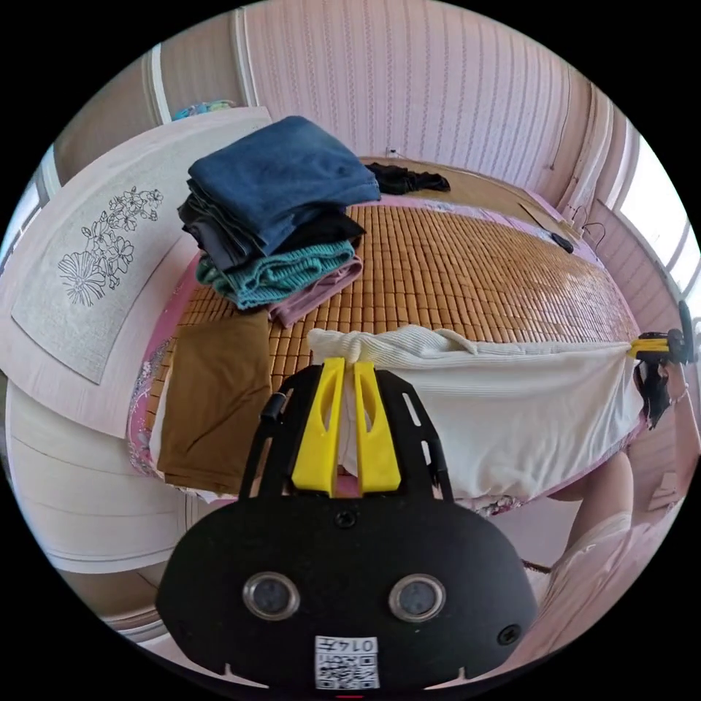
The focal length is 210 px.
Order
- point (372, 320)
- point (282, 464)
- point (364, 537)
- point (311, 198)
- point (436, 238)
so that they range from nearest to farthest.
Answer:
point (364, 537) < point (282, 464) < point (311, 198) < point (372, 320) < point (436, 238)

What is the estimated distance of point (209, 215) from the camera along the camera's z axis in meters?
0.22

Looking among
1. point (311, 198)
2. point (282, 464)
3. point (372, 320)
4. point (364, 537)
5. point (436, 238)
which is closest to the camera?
point (364, 537)

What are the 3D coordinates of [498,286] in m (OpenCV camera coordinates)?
(0.395, -0.194, 0.455)

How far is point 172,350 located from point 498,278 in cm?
89.1

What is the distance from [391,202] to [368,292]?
1.714 feet

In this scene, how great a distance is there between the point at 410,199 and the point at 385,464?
3.137 ft

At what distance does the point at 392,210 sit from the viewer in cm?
62.6

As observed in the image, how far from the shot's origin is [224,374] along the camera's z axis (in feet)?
1.06

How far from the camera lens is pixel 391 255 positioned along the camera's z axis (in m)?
0.50

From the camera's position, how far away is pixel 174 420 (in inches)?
11.20

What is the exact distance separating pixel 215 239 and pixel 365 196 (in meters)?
0.25

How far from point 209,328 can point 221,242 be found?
180mm

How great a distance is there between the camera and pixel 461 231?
574 millimetres

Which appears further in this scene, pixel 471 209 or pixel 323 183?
pixel 471 209

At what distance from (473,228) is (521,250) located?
204 mm

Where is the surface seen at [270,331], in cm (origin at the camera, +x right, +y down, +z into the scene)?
(-17.2, -5.7, 40.9)

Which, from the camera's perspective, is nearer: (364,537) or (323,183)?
(364,537)

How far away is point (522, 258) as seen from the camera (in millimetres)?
523

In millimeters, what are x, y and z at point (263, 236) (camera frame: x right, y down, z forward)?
(-120, -163, 234)

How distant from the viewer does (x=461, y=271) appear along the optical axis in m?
0.48

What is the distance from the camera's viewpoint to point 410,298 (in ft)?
1.42

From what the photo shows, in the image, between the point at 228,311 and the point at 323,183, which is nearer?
the point at 323,183
